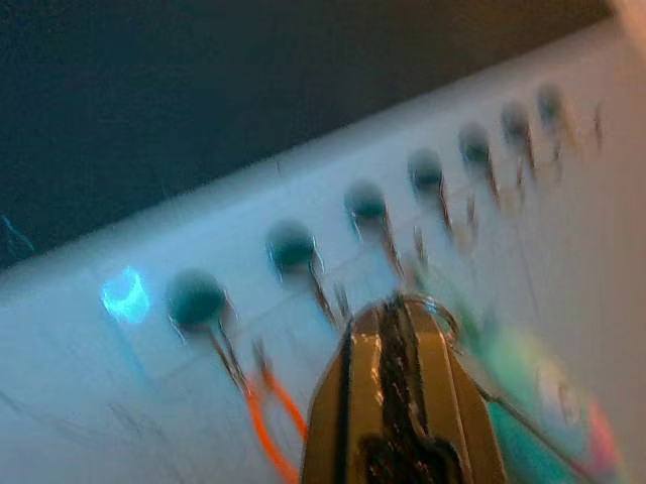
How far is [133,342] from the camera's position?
0.467 ft

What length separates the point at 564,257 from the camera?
241mm

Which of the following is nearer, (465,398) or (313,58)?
(465,398)

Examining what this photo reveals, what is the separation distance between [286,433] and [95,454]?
6.3 centimetres

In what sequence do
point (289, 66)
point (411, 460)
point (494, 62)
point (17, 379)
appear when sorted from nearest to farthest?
point (411, 460) → point (17, 379) → point (289, 66) → point (494, 62)

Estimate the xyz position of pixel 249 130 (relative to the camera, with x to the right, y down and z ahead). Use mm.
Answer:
(-33, -50, 180)

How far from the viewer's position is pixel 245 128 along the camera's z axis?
17.9 centimetres

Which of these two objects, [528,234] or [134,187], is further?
[528,234]

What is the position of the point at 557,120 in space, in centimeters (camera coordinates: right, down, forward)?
(15.5, -8.2, 27.1)

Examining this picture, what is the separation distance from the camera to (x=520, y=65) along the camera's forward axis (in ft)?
0.886

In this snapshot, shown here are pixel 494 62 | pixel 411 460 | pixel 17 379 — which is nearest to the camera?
pixel 411 460

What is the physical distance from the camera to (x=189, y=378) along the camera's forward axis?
146 mm

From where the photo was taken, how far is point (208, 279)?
0.514 feet

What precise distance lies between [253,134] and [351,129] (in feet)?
0.163

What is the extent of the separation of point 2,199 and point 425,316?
143 millimetres

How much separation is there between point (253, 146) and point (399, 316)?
113 mm

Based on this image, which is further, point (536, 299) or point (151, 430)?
point (536, 299)

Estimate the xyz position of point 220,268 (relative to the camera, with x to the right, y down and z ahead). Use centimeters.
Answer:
(-4.1, 1.0, 16.0)

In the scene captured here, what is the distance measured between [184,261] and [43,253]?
4.6cm

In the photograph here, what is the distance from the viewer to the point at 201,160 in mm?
168

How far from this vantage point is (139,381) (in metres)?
0.140

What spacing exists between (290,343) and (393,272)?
0.058 m

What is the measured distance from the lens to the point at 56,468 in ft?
0.413
